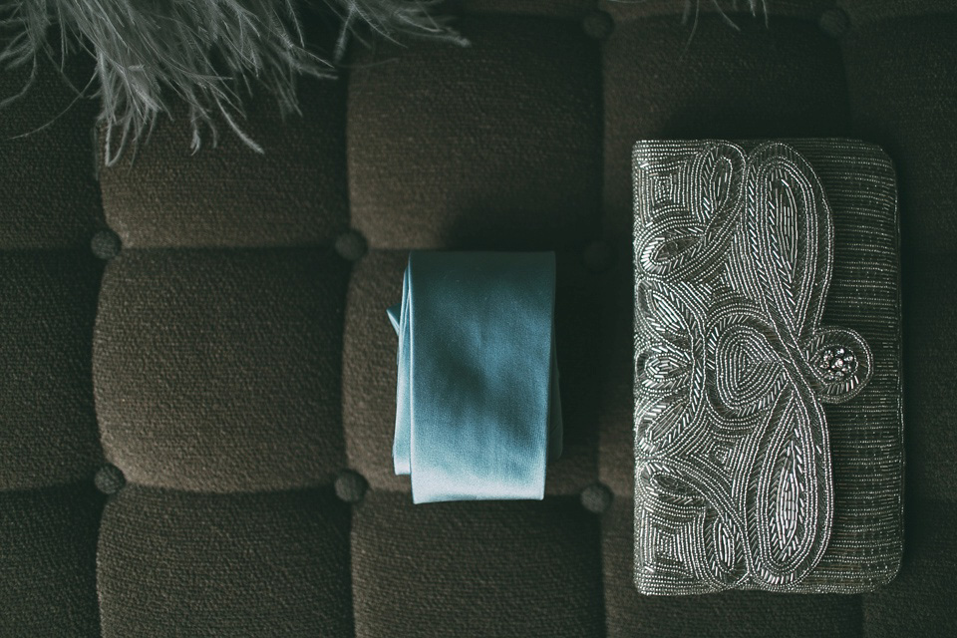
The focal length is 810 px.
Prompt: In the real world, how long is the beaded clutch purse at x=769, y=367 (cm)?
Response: 22.5

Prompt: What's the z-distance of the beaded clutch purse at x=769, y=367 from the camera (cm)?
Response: 40.7

